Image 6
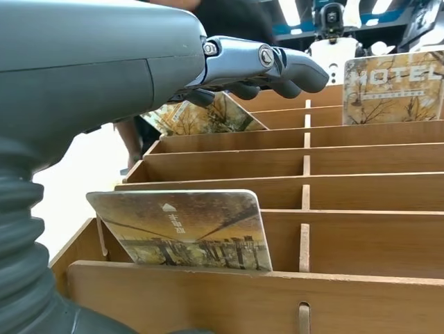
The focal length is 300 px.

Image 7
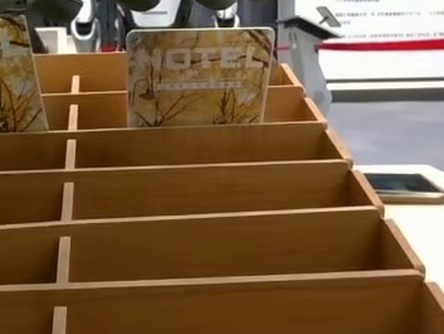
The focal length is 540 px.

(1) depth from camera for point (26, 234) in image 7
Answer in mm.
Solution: 143 mm.
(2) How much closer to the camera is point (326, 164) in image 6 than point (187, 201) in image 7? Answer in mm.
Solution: 41 mm.
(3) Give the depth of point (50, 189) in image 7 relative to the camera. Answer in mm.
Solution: 167 mm.
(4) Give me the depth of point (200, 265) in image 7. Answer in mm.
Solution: 159 mm.
